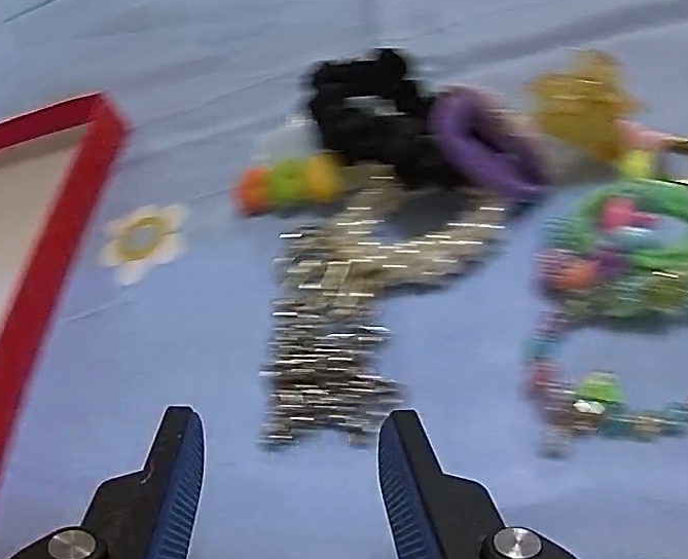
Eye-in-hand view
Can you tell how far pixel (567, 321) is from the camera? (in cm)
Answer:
around 18.9 centimeters
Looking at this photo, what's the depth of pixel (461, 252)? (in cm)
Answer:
around 20.9 centimeters
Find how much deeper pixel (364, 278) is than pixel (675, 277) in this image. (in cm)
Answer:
around 4.8 centimeters
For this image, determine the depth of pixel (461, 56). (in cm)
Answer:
around 27.3 centimeters
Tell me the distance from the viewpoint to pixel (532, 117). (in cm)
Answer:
around 21.2 centimeters
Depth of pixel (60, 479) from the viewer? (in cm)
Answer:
around 21.4 centimeters
